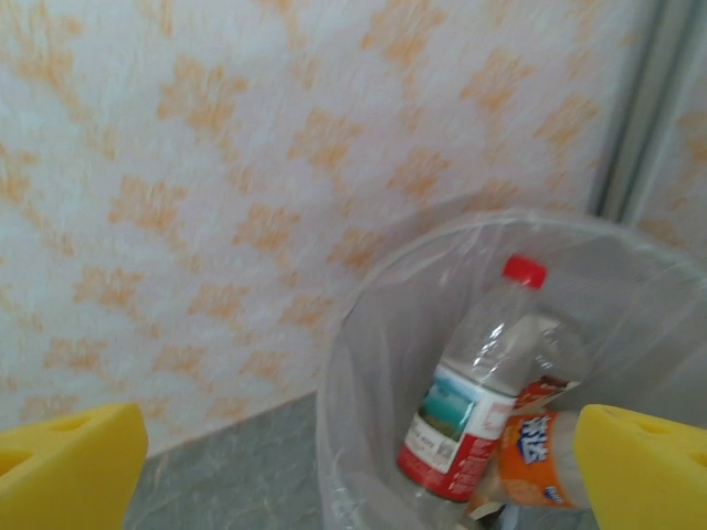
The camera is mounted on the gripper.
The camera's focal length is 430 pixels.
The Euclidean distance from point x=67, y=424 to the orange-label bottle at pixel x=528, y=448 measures 32.9 centimeters.
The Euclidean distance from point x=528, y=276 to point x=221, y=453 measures 43.7 centimeters.
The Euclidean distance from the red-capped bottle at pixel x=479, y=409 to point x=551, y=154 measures 24.9 centimeters.
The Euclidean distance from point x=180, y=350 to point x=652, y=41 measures 50.0 centimeters.
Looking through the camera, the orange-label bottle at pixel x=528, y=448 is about 32.8 centimeters away.
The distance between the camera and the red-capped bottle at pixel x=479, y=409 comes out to 31.9 centimeters.
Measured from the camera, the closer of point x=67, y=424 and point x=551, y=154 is point x=67, y=424.
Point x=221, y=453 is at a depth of 54.5 centimeters.
